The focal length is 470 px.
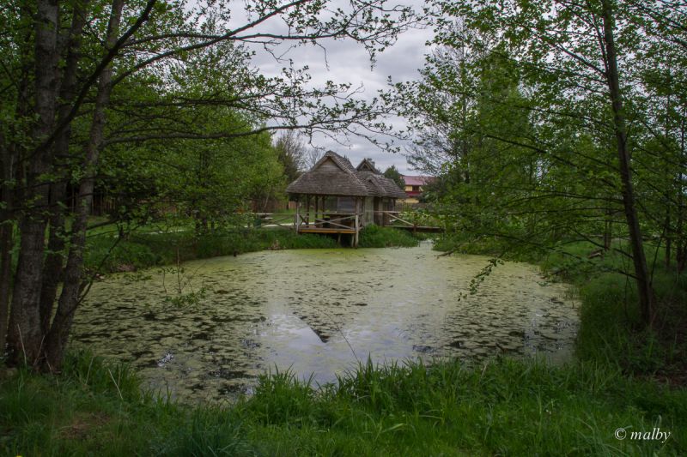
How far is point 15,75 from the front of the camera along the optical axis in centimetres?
410

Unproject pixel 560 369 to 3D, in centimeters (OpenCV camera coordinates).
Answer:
(216, 141, 472)

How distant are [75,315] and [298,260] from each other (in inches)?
328

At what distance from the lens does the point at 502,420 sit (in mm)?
3500

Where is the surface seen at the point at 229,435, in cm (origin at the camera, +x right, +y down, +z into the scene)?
(-61, 110, 253)

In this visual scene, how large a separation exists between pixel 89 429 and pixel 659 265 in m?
9.65

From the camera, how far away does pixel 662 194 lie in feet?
16.2

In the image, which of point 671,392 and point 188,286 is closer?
point 671,392

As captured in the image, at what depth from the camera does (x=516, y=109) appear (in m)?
5.31

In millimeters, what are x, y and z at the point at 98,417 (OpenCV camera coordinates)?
(-1621, 1255, 3139)

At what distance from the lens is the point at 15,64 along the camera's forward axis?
13.3 feet

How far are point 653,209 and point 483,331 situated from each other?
2857mm

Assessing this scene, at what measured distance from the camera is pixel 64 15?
15.0ft

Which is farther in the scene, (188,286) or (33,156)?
(188,286)

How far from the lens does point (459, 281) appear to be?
11.6m

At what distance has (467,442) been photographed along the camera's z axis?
10.8 feet

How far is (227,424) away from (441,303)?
22.1 feet

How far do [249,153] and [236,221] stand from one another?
4.58 feet

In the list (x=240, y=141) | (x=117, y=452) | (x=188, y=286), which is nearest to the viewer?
(x=117, y=452)

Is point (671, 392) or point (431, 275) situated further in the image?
point (431, 275)

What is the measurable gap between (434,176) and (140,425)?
20.3 meters

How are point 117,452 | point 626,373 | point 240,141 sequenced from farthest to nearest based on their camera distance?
point 240,141, point 626,373, point 117,452

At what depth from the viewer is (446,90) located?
18.5 ft
